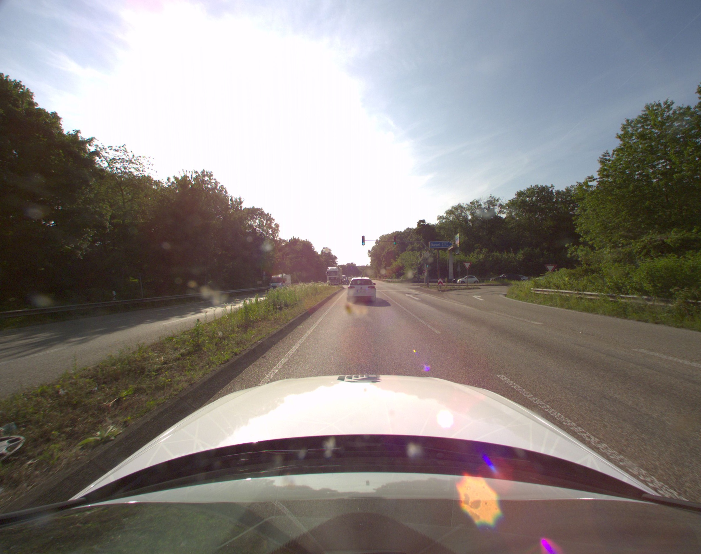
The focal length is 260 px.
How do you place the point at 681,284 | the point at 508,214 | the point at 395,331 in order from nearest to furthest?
1. the point at 395,331
2. the point at 681,284
3. the point at 508,214

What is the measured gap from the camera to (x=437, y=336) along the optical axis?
6597 mm

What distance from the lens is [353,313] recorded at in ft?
36.0

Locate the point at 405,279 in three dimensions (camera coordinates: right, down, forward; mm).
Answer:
(11464, 867, 60092)

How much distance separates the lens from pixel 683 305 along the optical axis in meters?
8.25

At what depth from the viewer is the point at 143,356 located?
445cm

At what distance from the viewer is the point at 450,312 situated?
11055 millimetres

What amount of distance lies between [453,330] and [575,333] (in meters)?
3.13

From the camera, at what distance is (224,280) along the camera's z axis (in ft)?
125

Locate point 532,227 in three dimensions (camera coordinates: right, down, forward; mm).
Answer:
(45375, -12002, 67212)

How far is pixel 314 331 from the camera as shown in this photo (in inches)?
292

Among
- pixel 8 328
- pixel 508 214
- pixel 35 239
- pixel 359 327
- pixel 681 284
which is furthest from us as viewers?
pixel 508 214

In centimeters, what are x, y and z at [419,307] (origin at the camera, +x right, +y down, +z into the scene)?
(320, 156, 1301)

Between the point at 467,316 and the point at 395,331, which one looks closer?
the point at 395,331

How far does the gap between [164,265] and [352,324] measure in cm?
2404

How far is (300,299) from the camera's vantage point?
1456 centimetres

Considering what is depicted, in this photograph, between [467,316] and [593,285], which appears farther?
[593,285]

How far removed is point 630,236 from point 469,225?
6778 centimetres

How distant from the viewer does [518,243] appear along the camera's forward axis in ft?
224

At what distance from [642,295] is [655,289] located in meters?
0.74

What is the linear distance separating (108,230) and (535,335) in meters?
22.6

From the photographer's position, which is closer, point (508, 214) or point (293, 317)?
point (293, 317)

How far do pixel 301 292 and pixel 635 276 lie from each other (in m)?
15.3
